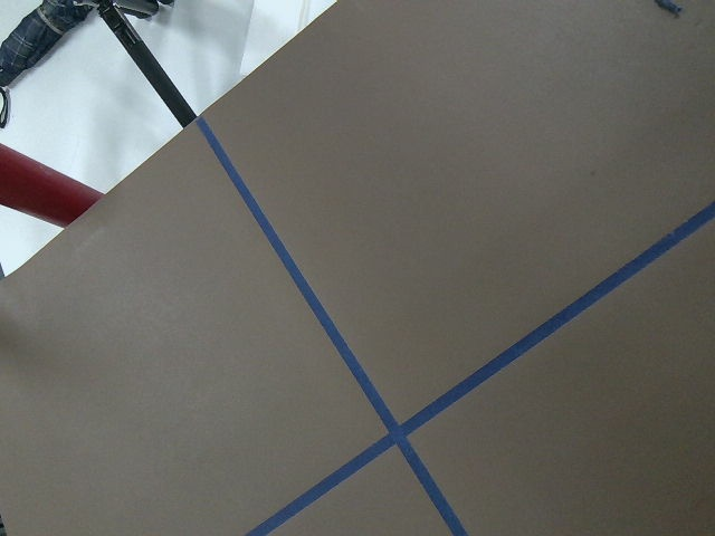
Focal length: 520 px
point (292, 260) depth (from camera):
498 millimeters
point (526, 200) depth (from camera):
442 millimeters
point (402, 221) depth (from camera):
472 millimeters
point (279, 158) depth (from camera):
529 millimeters
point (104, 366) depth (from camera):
537 millimeters
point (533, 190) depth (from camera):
442 millimeters
